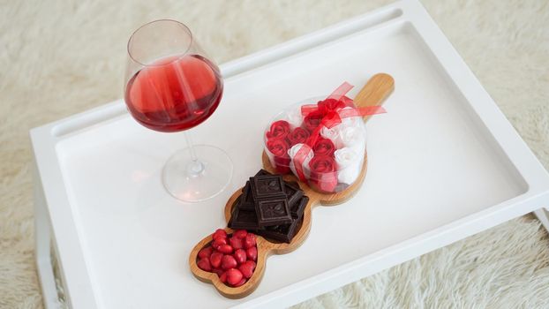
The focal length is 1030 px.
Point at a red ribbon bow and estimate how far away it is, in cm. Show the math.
Position in the image: (330, 119)
Endpoints: (293, 160), (352, 86)
Span in pixels = sqrt((352 - 293)**2 + (160 - 86)**2) = 95 px
Actual span ~ 10.1 cm
Depth = focal length * actual span / span in pixels = 1030 * 10.1 / 95 = 109.5 cm
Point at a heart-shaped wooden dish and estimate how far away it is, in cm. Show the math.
Position in the image: (316, 199)
Endpoints: (219, 290), (394, 82)
Span in pixels = sqrt((394 - 219)**2 + (290 - 82)**2) = 272 px
Actual span ~ 28.8 cm
Depth = focal length * actual span / span in pixels = 1030 * 28.8 / 272 = 109.1 cm
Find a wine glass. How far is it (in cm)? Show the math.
Position in the image: (177, 104)
Endpoints: (153, 21), (204, 199)
Span in pixels = sqrt((204 - 153)**2 + (199 - 21)**2) = 185 px
Actual span ~ 18.5 cm
Depth = focal length * actual span / span in pixels = 1030 * 18.5 / 185 = 103.0 cm
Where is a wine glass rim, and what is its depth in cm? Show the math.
Position in the image: (156, 21)
Endpoints: (126, 48), (192, 36)
Span in pixels = sqrt((192 - 126)**2 + (48 - 36)**2) = 67 px
Actual span ~ 6.7 cm
Depth = focal length * actual span / span in pixels = 1030 * 6.7 / 67 = 103.0 cm
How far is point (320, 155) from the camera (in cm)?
107.2
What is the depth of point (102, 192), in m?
1.140
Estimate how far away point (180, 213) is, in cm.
111.3
